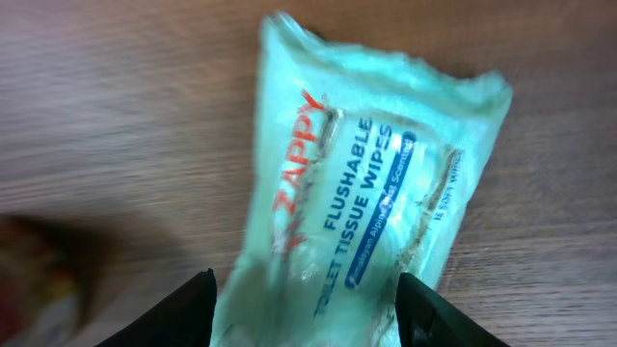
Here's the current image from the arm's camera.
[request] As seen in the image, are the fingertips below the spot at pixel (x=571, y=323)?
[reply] No.
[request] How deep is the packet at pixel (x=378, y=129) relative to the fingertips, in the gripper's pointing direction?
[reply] The packet at pixel (x=378, y=129): 0.4 inches.
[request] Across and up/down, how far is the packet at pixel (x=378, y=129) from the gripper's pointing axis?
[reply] It's 0.8 inches to the right and 1.8 inches up in the gripper's frame.
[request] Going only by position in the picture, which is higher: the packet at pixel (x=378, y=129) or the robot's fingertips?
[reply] The packet at pixel (x=378, y=129) is higher in the picture.
